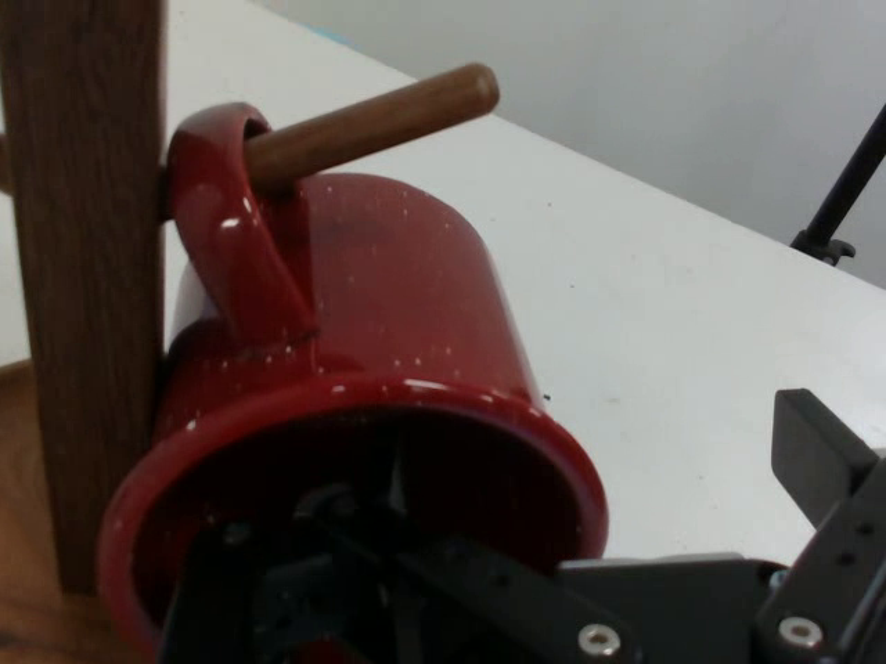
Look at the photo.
Length of the low peg (centimeters)? Use a full sentence. From one end to the other, the low peg is roughly 4.7 cm.
The wooden mug tree is how far from the camera (centimeters)? Use a full sentence. The wooden mug tree is at a depth of 15.1 cm.
Estimate depth: the red mug. Answer in centimeters. Tell me briefly. The camera depth at the red mug is 16.2 cm.
